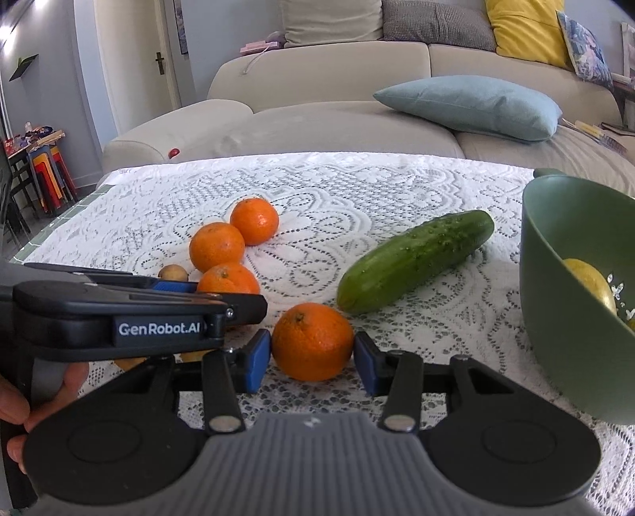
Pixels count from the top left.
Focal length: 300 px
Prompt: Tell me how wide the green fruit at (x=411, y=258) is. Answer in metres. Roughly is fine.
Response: 0.04 metres

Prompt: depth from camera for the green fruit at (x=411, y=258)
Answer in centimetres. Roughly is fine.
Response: 19 centimetres

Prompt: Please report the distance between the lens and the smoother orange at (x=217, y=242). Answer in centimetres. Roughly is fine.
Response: 23 centimetres

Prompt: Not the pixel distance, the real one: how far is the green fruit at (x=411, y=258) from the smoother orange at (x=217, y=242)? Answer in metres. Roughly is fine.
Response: 0.15 metres

